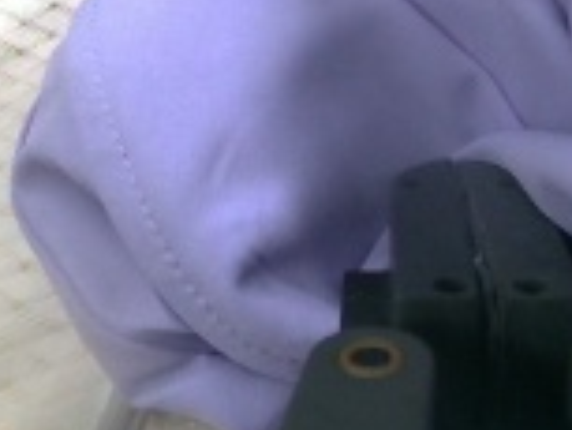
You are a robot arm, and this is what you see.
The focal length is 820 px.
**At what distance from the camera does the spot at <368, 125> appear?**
101 millimeters

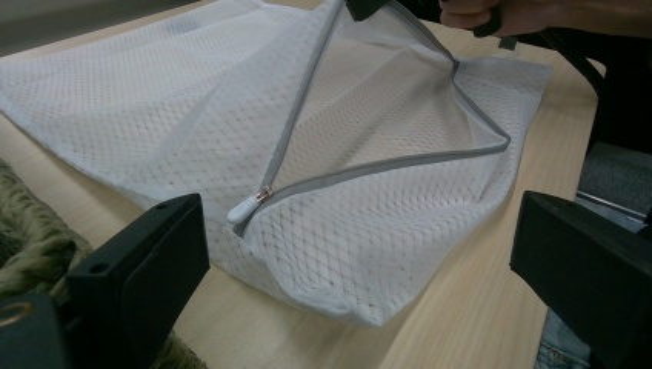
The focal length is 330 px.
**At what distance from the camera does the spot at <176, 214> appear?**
80 millimeters

